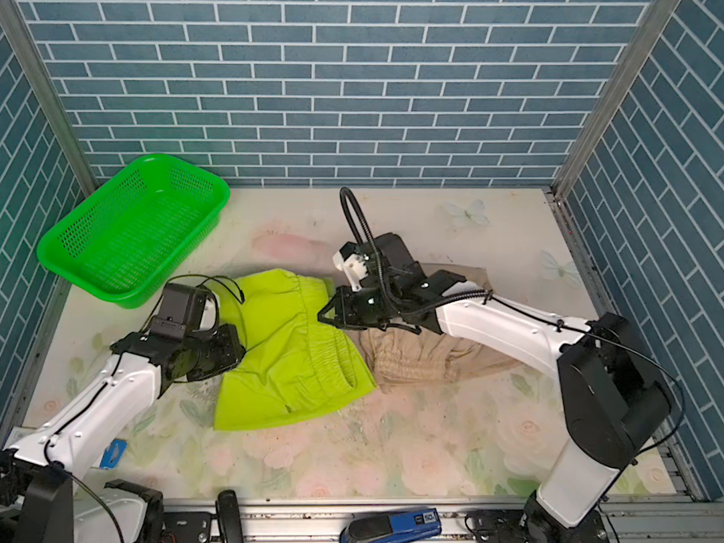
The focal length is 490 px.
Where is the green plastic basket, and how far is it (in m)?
(129, 232), 1.158 m
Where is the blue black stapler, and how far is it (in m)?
(369, 531), 0.712 m
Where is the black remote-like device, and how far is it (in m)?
(228, 515), 0.750 m
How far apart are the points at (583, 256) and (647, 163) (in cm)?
28.5
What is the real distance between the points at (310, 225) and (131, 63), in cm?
52.5
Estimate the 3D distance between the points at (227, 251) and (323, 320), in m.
0.35
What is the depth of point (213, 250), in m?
1.13
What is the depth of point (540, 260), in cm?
111.9
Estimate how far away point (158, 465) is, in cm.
82.9
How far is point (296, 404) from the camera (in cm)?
82.5
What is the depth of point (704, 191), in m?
0.83
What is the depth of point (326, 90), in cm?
106.2
